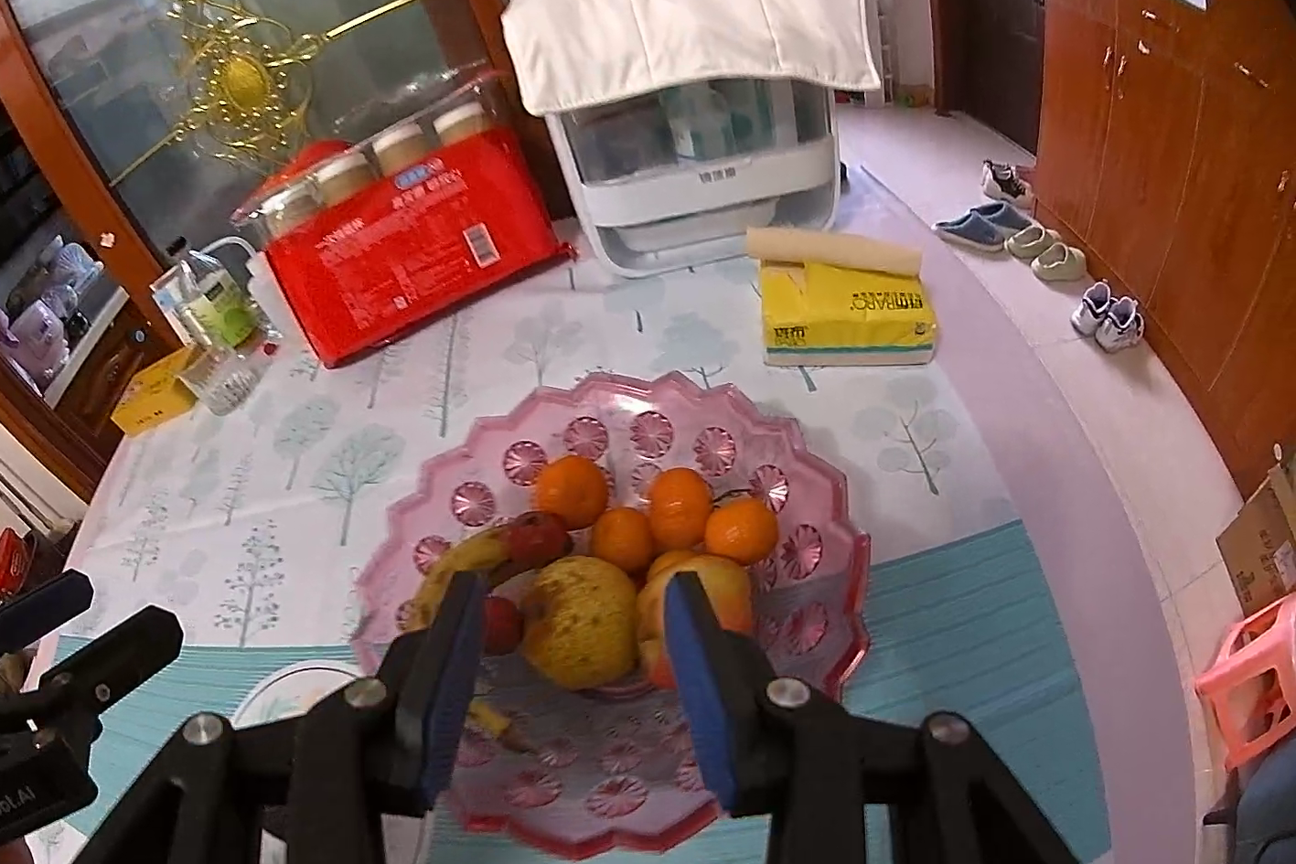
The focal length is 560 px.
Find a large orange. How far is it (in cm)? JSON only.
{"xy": [569, 489], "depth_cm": 32.9}
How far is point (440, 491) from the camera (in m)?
0.351
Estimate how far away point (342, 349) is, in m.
0.557
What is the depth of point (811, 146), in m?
0.407
